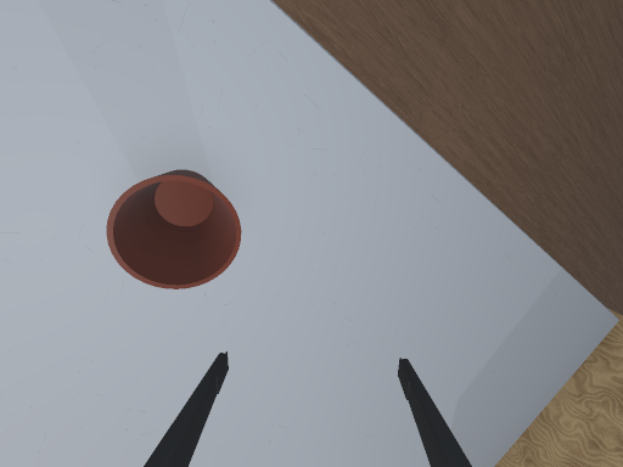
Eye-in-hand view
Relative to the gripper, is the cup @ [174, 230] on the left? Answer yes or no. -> yes
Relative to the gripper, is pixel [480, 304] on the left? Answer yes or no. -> no
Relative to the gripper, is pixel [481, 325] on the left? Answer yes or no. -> no
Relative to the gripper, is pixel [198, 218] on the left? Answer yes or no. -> yes
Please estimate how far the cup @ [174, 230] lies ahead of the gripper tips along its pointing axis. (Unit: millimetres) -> 93 millimetres
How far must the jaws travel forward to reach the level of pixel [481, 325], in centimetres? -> 26.9 centimetres
